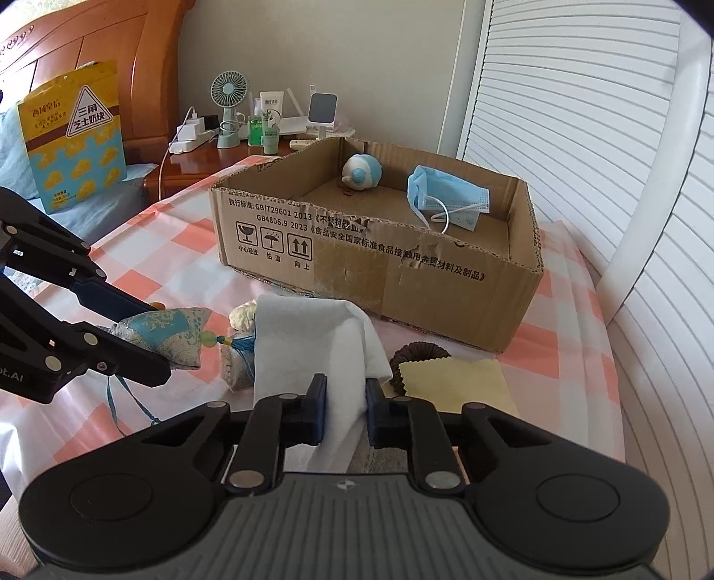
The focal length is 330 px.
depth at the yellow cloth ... 19 centimetres
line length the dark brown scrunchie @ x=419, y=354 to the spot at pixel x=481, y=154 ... 79 centimetres
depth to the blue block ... not in this picture
